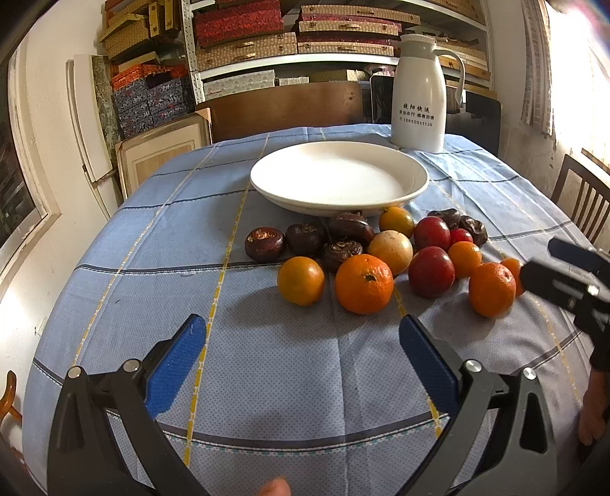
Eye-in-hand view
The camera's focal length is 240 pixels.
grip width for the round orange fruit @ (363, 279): 42 millimeters
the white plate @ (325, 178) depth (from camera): 347 millimeters
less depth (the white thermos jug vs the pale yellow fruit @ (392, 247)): The pale yellow fruit
